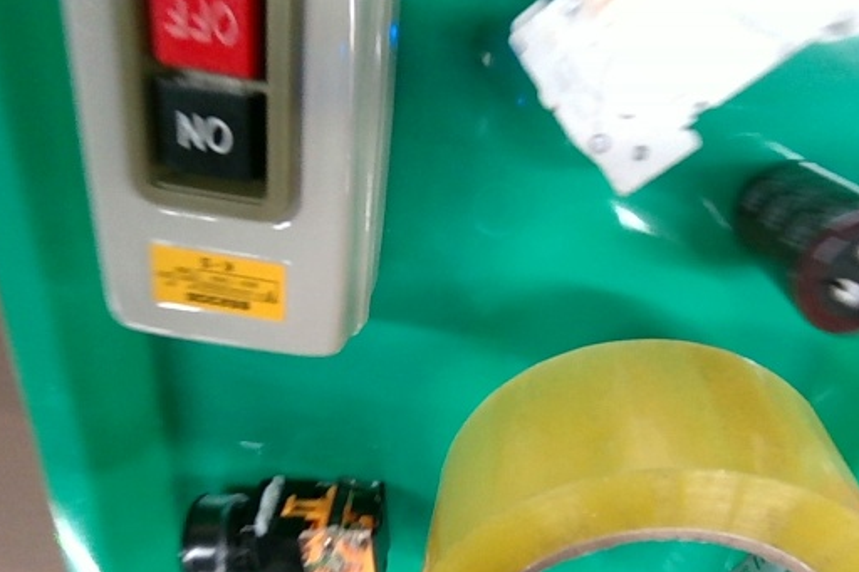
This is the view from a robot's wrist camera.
Of the tape and the yellow label, which sits deeper in the scene?
A: the tape
B: the yellow label
Answer: B
Tell me how long the yellow label is, end to end.
A: 0.030 meters
B: 0.014 meters
Answer: A
